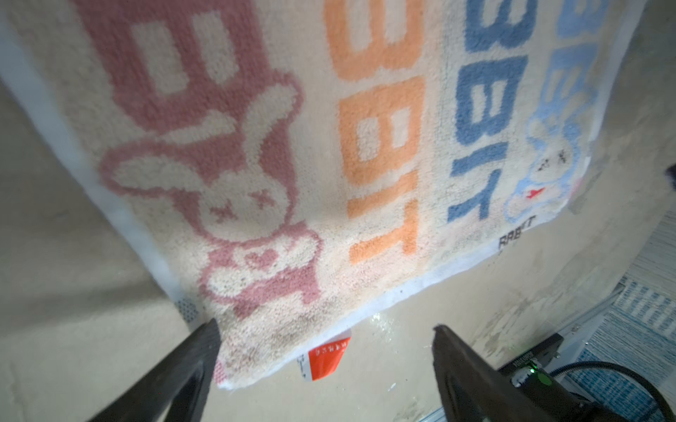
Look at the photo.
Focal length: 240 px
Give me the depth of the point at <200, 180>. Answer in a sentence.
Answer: Relative to the camera, the point at <200, 180> sits at a depth of 8.5 centimetres.
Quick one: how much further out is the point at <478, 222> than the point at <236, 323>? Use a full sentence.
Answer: The depth of the point at <478, 222> minus the depth of the point at <236, 323> comes out to 3.7 centimetres.
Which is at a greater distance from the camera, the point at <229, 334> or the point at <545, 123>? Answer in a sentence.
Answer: Comparing the point at <545, 123> and the point at <229, 334>, the more distant object is the point at <545, 123>.
